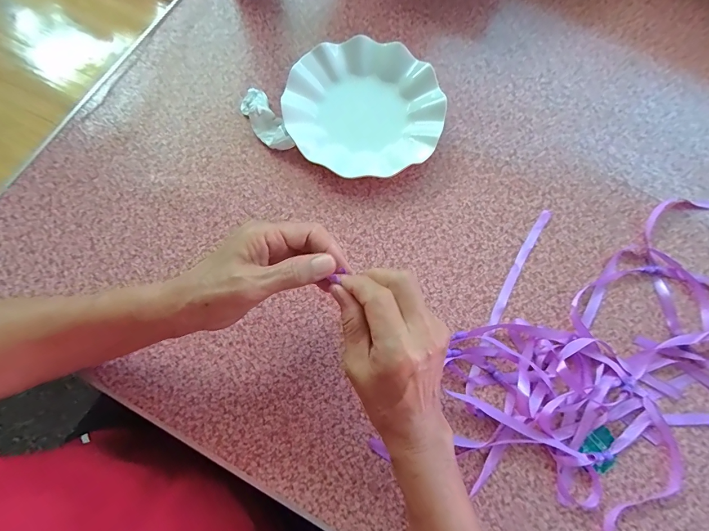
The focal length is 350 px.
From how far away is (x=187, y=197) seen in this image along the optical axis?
0.39 m

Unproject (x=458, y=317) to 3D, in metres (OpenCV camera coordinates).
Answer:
(0.109, 0.055, 0.365)

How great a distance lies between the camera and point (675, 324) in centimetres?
36.9

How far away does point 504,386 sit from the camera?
34.8cm

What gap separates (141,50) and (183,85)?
0.247 feet

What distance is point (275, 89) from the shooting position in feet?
1.41

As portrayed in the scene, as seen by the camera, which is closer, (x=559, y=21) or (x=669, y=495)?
(x=669, y=495)

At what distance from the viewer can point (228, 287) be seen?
240 millimetres

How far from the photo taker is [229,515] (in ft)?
0.99

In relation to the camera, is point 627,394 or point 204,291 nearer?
point 204,291

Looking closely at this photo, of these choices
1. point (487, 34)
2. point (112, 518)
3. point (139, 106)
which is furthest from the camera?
point (487, 34)

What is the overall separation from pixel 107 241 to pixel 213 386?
197 mm

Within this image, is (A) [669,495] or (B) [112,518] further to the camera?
(A) [669,495]

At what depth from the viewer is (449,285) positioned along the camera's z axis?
0.37 m

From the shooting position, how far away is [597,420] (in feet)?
1.09

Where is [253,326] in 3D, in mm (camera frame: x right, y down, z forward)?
(-103, 63, 355)

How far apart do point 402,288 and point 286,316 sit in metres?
0.16

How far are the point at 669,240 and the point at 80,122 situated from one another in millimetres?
694

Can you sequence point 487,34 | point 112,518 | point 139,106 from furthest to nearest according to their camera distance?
point 487,34
point 139,106
point 112,518

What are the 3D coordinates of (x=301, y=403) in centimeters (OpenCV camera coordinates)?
(-5.2, 13.4, 33.7)

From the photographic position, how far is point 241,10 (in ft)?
1.50

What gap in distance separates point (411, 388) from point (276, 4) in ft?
1.67

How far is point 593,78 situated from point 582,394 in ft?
1.29
